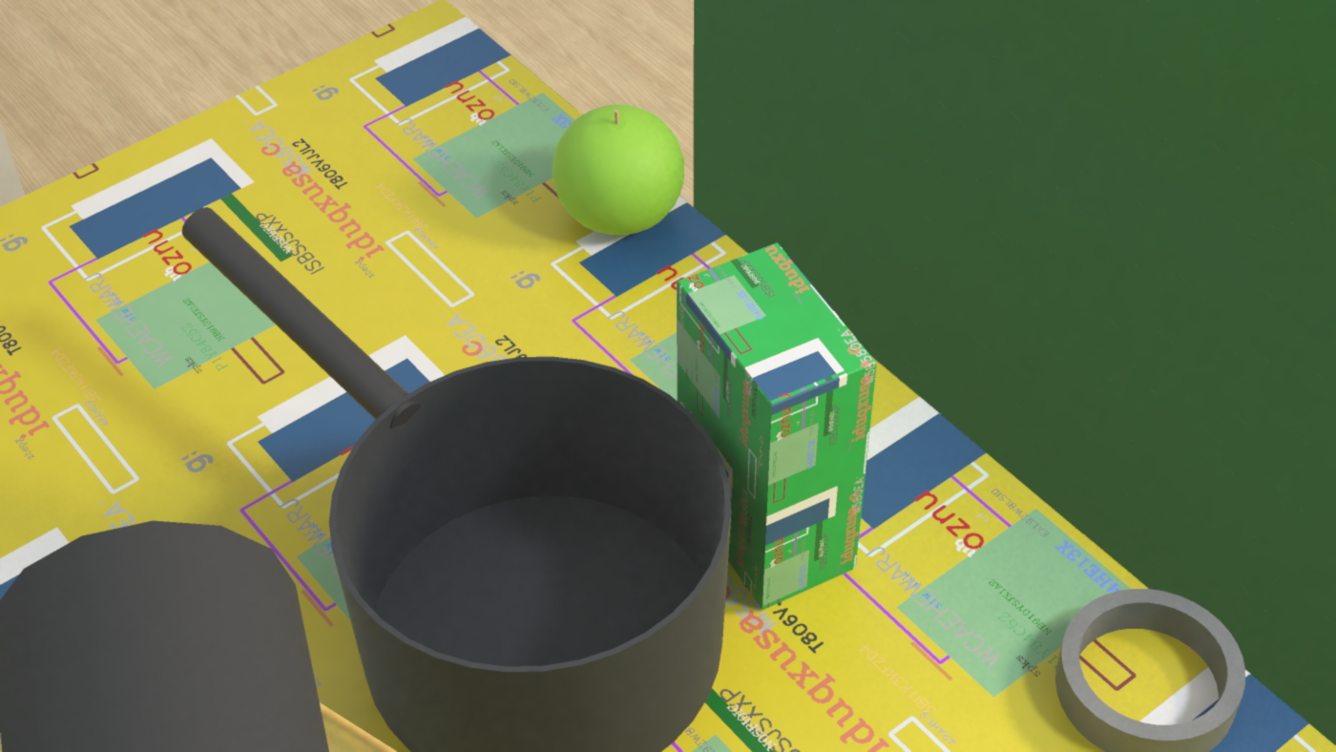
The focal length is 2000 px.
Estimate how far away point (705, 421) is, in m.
1.061
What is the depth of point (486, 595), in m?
1.095
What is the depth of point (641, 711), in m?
0.987
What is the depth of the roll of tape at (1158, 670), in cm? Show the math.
Physical size ≈ 9.7 cm
Opposite edges: (1056, 670), (1244, 670)
Size in pixels = 1244 - 1056 = 188 px
Distance = focal length × physical size / size in pixels = 2000 × 9.7 / 188 = 103.2 cm
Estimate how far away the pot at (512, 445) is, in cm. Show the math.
Physical size ≈ 18.3 cm
Opposite edges: (329, 521), (656, 387)
Size in pixels = √((656 - 329)² + (521 - 387)²) = 353 px
Distance = focal length × physical size / size in pixels = 2000 × 18.3 / 353 = 103.7 cm
